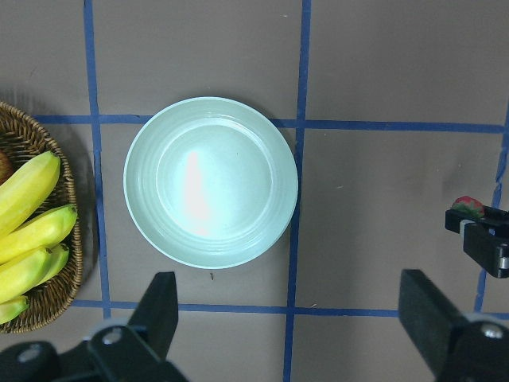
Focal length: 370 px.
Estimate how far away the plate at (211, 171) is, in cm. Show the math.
Real size ≈ 19.5 cm
Edge pixels: (123, 183), (297, 183)
Size in the image = 297 - 123 = 174 px
Depth = focal length × real size / size in the image = 370 × 19.5 / 174 = 41.5 cm
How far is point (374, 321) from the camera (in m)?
0.478
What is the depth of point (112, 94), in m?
0.423
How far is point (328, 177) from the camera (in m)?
0.439
